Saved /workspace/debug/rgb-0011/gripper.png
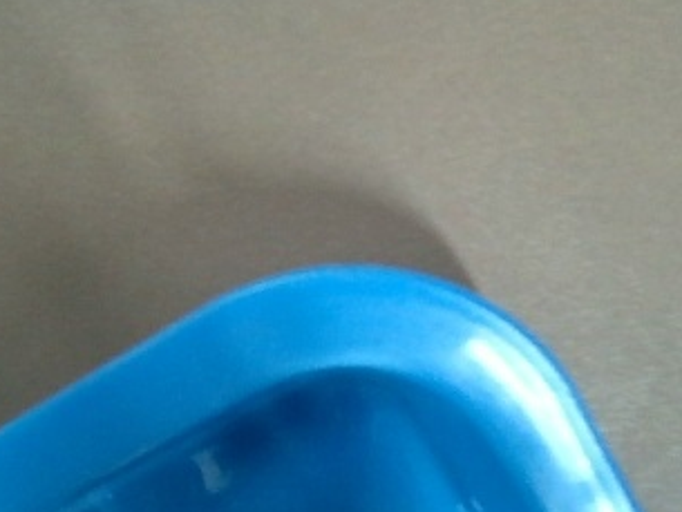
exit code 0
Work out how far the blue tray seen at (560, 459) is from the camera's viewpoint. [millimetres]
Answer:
117
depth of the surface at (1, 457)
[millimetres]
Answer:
115
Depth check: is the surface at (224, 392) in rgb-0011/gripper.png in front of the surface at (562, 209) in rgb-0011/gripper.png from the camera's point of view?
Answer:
yes
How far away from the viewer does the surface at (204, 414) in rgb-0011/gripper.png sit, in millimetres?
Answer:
115
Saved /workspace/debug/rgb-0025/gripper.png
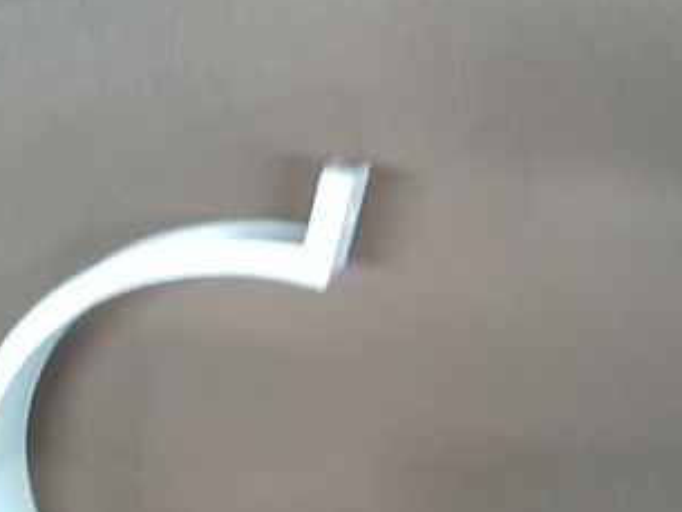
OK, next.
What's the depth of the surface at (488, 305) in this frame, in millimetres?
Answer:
215
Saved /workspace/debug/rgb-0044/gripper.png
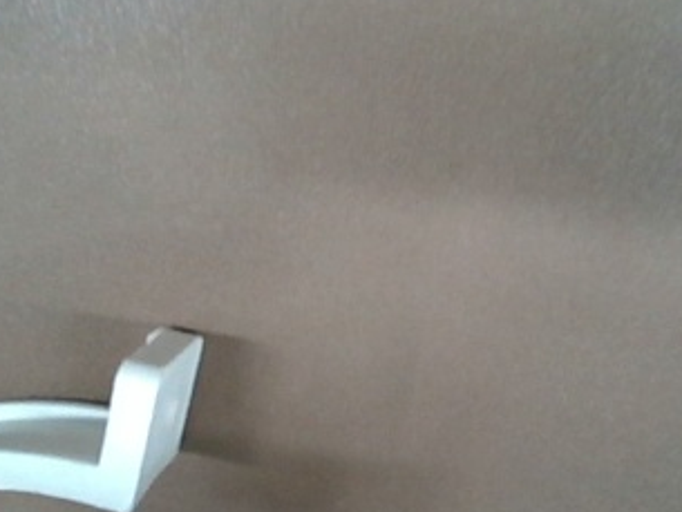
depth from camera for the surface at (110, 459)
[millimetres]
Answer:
133
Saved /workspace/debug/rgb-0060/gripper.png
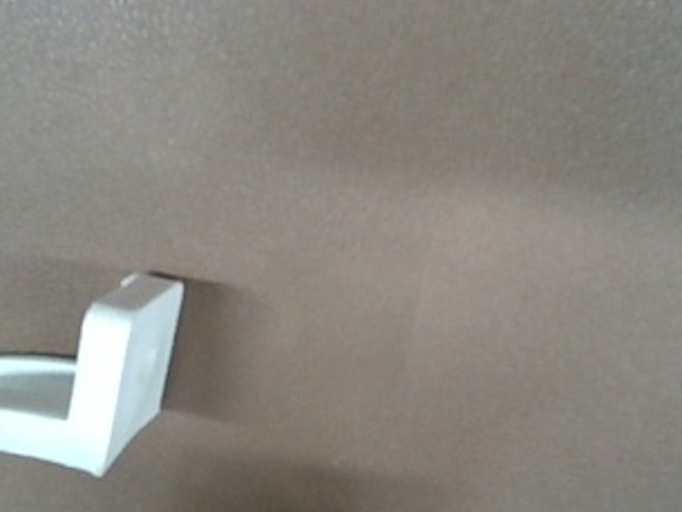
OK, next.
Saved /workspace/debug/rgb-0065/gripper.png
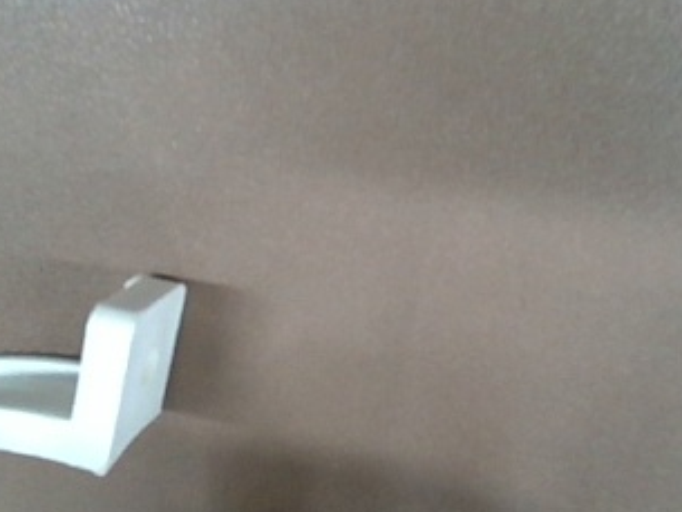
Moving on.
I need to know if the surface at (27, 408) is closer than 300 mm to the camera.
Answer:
yes
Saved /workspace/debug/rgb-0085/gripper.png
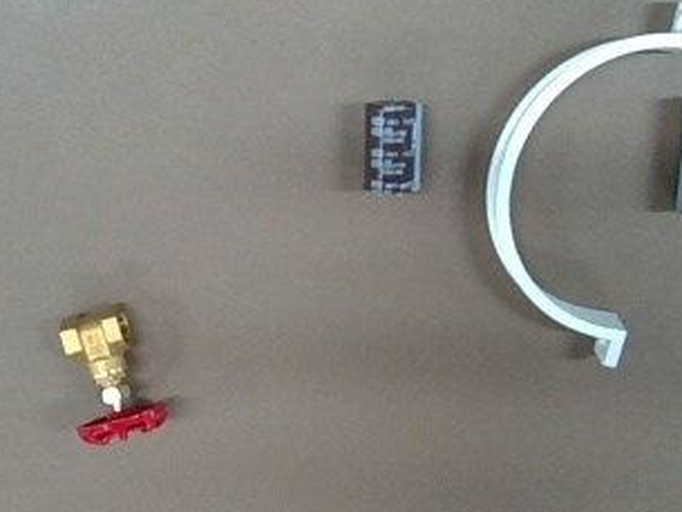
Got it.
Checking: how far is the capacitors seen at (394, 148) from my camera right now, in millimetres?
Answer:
462
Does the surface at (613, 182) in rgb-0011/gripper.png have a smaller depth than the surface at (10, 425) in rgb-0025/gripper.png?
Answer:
yes
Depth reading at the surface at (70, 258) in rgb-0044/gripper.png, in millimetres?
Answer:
152
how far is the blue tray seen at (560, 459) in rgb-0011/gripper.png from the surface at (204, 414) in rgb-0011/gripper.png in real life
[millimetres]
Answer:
49
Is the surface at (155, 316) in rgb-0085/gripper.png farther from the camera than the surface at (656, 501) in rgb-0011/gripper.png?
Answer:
yes
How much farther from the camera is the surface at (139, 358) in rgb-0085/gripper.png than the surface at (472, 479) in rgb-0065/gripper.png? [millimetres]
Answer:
355
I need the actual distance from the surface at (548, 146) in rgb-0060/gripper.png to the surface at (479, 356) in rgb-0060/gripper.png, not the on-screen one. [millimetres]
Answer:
35
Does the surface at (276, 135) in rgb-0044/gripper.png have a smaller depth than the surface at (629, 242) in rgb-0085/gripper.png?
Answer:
yes
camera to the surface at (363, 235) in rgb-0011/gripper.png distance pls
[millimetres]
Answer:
143
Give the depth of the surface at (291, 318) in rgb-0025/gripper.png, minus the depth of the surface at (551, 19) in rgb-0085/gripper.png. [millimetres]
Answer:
-258
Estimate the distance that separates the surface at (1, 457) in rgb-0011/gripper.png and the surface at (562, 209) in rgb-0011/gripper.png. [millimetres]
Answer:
94
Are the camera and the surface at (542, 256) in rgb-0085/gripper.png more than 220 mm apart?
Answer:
yes
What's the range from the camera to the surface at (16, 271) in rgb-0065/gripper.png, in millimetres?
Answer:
146
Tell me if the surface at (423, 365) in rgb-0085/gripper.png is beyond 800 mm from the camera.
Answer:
no
